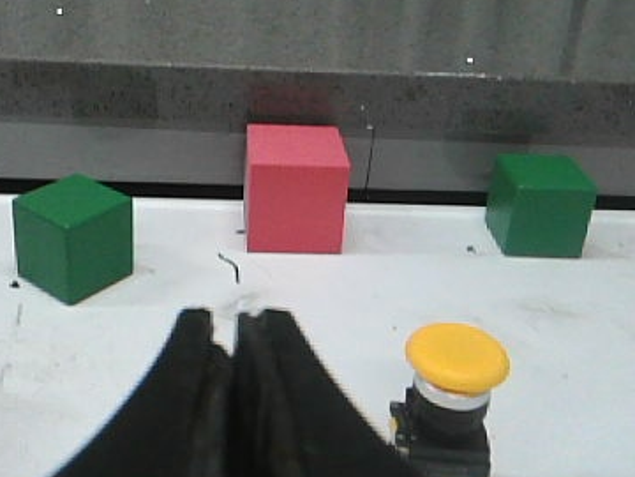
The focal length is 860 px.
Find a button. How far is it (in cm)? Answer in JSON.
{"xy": [452, 355], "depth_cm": 32.5}
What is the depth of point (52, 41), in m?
0.586
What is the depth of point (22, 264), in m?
0.489
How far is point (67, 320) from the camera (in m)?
0.461
